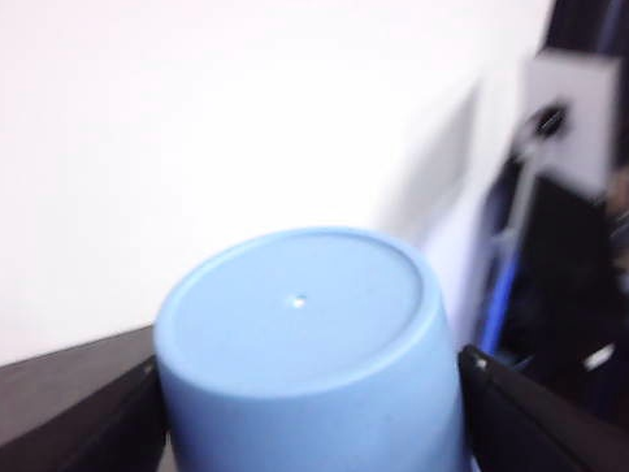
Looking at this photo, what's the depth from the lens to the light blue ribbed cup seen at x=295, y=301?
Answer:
112 millimeters
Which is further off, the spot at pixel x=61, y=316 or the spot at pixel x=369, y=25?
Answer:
the spot at pixel x=369, y=25
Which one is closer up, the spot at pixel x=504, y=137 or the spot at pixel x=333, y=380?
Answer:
the spot at pixel x=333, y=380
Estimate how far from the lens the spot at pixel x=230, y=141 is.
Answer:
799 millimeters
